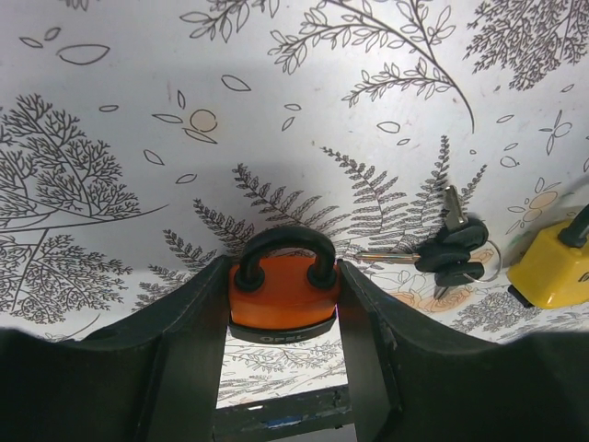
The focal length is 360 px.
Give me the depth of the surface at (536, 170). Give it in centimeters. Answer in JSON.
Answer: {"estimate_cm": 14.8}
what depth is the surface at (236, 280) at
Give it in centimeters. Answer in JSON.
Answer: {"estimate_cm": 13.1}
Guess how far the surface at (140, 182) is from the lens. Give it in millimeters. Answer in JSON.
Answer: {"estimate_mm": 112}
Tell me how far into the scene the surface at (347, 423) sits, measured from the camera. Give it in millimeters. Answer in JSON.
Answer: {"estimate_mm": 387}
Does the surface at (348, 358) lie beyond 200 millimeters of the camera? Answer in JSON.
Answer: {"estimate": false}
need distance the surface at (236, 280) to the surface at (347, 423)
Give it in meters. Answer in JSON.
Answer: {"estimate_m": 0.332}
